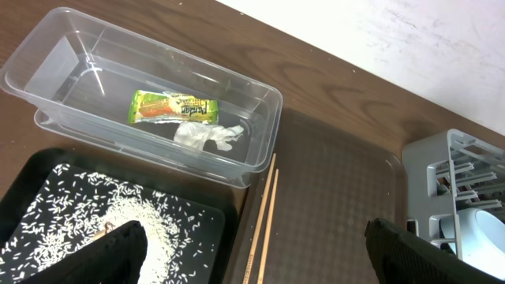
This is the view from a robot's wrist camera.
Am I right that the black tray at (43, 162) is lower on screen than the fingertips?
no

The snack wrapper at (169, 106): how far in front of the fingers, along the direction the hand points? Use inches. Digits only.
13

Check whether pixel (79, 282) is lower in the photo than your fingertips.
yes

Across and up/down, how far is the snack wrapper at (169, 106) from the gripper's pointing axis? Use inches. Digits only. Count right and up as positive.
(-5, -2)

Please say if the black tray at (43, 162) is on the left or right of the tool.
left

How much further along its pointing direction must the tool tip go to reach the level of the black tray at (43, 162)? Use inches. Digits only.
9

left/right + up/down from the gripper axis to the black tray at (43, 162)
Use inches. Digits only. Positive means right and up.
(-11, -4)

